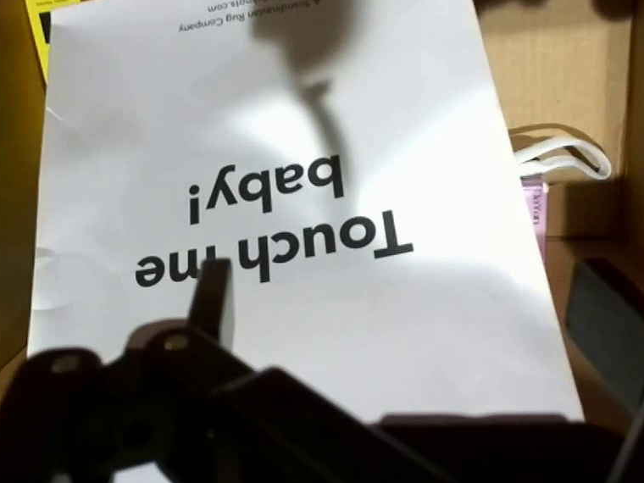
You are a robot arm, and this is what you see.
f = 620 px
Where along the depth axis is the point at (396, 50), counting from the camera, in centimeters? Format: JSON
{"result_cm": 31.3}
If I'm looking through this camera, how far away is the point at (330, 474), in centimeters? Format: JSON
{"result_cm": 7.8}
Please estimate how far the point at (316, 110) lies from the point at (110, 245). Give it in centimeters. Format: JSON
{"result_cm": 12.3}
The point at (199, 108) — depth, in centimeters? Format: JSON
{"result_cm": 32.4}
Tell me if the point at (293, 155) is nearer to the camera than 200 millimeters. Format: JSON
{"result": false}
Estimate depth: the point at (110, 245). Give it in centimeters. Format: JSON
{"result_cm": 30.3}
